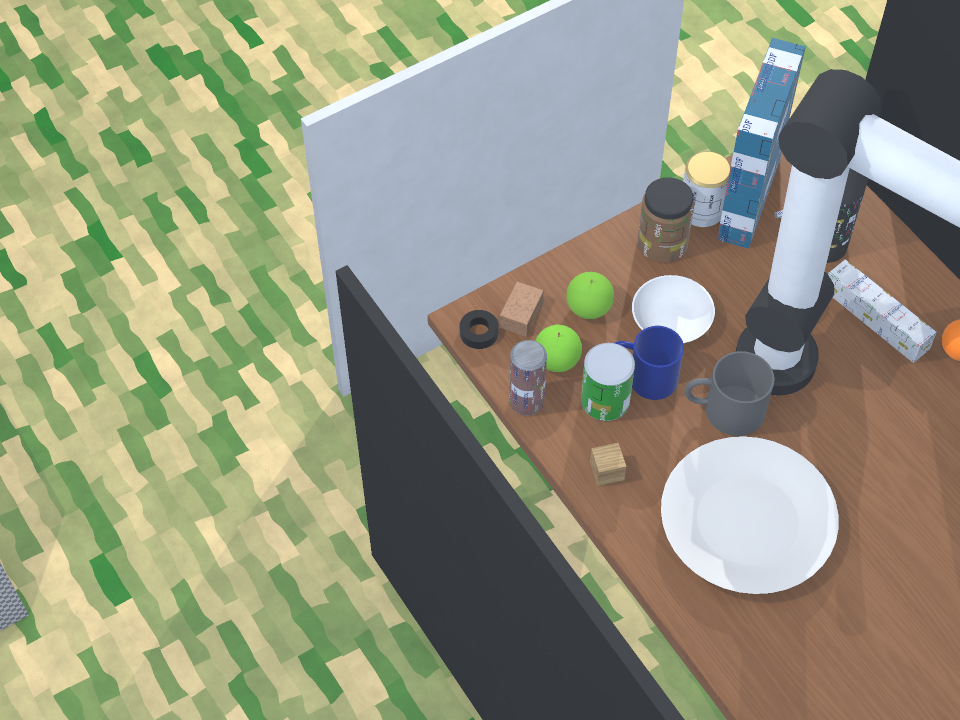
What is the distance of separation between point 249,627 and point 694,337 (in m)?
1.067

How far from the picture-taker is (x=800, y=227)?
7.420 ft

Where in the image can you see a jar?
[665,220]

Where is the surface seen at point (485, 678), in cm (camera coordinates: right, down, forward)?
(0.9, 53.8, 284.4)

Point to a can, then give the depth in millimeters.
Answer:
(607, 381), 2449 millimeters

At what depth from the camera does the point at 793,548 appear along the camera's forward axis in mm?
2417

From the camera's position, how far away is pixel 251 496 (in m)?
3.276

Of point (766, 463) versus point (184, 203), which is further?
point (184, 203)

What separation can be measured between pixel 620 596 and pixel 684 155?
108.5 cm

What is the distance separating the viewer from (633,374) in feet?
8.124

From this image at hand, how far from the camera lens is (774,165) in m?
2.716

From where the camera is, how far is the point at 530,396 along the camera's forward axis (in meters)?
2.496

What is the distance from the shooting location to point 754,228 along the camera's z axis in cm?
270.2

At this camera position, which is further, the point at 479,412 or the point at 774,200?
the point at 479,412

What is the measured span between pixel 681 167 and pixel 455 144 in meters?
0.894

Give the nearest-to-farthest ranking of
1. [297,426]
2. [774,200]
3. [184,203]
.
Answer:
1. [774,200]
2. [297,426]
3. [184,203]

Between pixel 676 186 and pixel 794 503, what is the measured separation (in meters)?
0.530

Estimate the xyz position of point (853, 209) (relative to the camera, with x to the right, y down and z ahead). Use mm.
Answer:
(575, -232, 2591)

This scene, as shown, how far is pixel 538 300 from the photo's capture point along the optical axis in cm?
261.8
